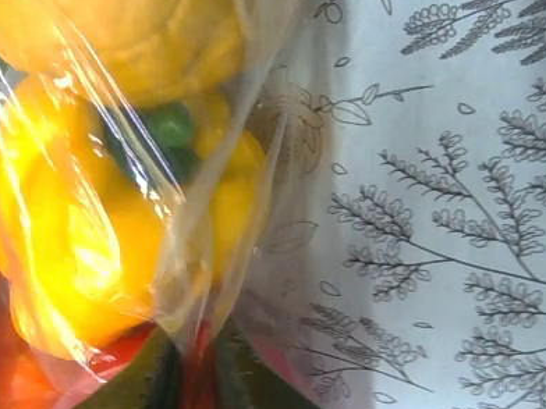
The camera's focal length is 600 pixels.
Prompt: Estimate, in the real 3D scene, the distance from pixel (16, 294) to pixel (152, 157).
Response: Somewhere around 4.8 centimeters.

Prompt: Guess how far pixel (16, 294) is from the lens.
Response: It's roughly 13.8 centimeters from the lens.

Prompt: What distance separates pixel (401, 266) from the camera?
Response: I'd say 17.6 centimeters.

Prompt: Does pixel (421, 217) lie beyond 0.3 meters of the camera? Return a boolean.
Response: false

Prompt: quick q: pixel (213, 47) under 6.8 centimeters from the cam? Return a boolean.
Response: false

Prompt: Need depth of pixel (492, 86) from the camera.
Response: It's about 15.9 centimeters away.

